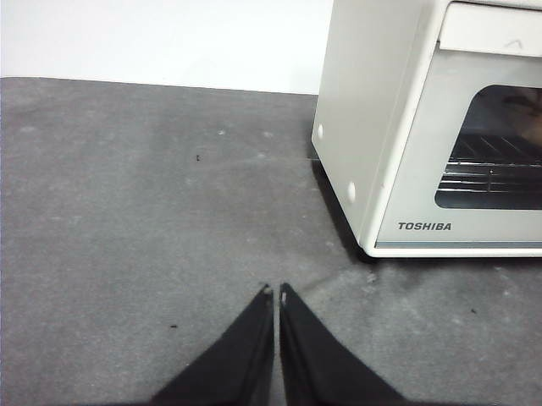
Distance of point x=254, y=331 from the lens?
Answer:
0.088 m or so.
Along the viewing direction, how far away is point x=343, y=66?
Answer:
Close to 0.342 m.
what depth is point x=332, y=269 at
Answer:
I'd estimate 0.311 m.
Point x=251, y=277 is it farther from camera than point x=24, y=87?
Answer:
nope
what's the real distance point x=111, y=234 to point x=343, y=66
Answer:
Straight line: 0.246 m.
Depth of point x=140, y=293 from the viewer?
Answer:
Maybe 0.270 m.
